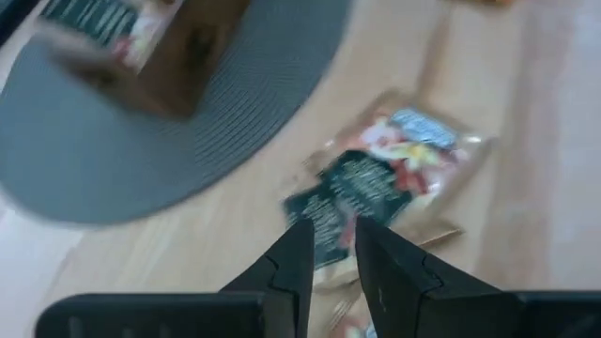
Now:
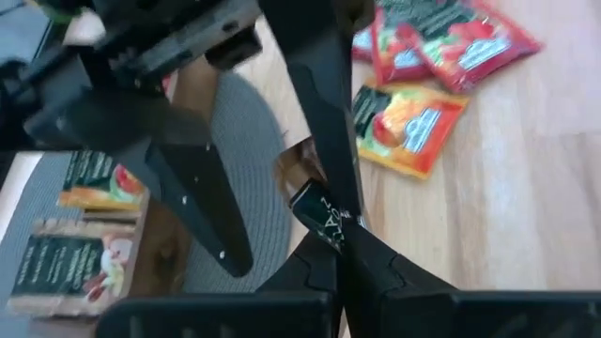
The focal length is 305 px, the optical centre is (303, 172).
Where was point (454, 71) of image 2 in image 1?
out of view
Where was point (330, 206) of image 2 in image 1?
moved
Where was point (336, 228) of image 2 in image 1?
on the gripper
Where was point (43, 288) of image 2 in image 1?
[70, 25]
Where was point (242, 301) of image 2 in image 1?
on the gripper
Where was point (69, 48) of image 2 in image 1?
moved
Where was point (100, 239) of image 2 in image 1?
[137, 6]
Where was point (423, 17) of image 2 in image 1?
out of view
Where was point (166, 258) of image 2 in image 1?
[201, 43]
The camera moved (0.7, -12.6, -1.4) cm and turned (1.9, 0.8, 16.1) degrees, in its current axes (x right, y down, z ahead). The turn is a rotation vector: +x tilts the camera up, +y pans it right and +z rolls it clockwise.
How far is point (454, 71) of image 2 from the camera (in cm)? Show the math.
Match in image 1: out of view, so can't triangulate
Estimated depth ≈ 20.7 cm
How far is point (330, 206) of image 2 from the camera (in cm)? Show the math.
Match in image 1: it moved, so can't triangulate
Estimated depth ≈ 9.1 cm
